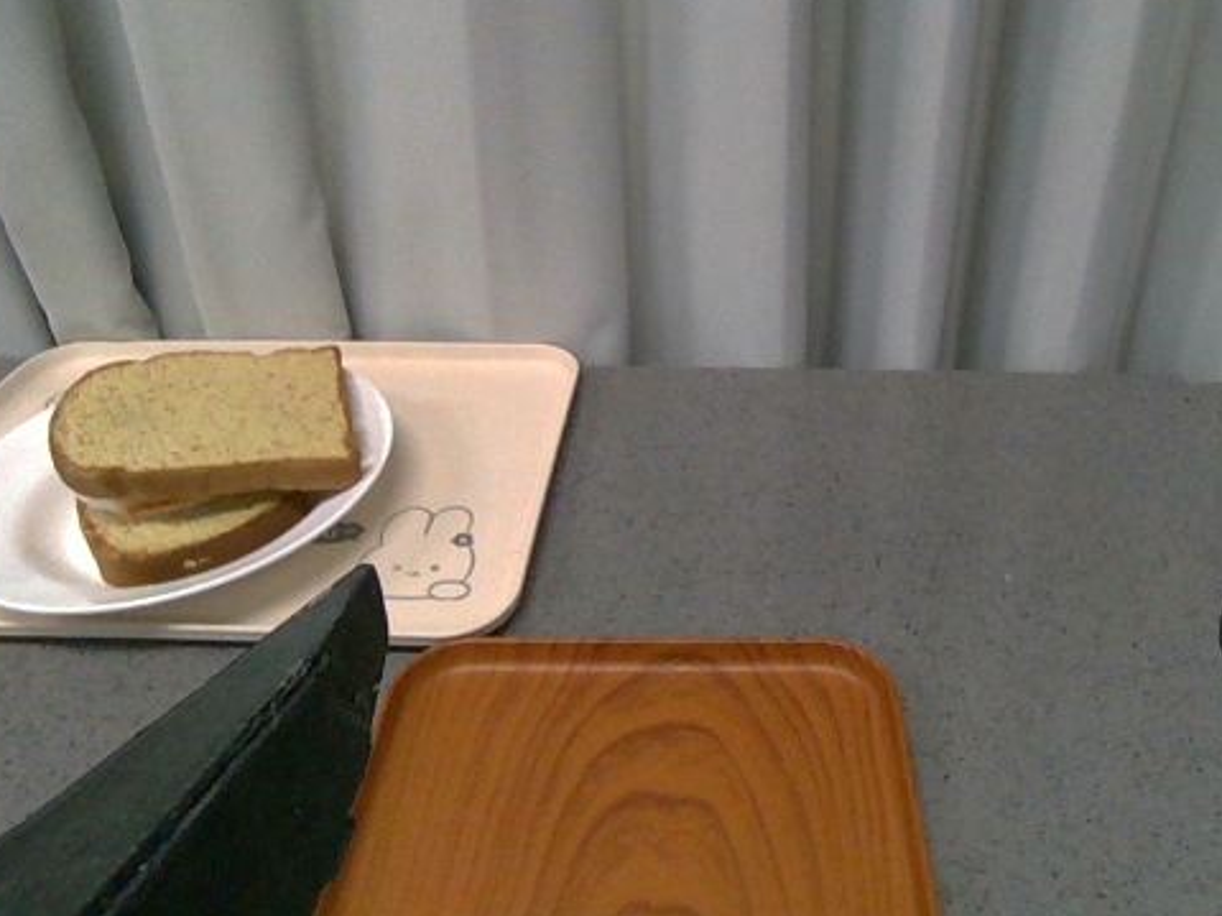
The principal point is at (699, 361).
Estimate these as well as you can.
Input: Along the camera axes (x forward, y right, z down), how far is the top slice from the camera in each direction? Give signed values in metres.
Output: (0.499, -0.251, 0.031)
